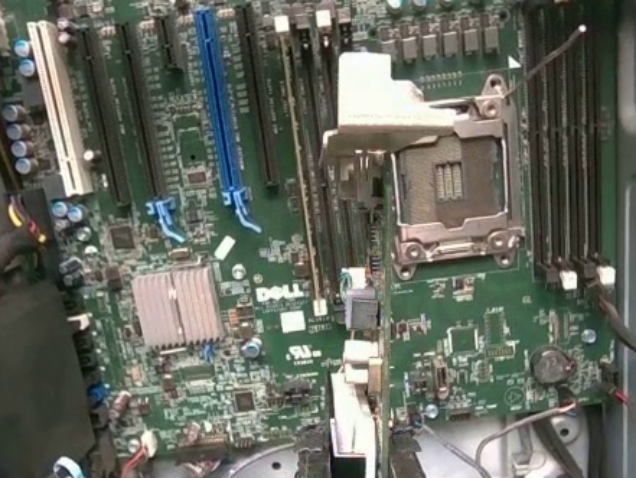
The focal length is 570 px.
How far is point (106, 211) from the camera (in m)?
0.312
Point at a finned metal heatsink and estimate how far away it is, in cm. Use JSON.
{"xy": [176, 301], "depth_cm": 31.5}
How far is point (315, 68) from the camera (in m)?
0.290
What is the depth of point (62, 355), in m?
0.293
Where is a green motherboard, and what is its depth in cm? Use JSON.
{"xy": [222, 214], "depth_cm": 31.2}
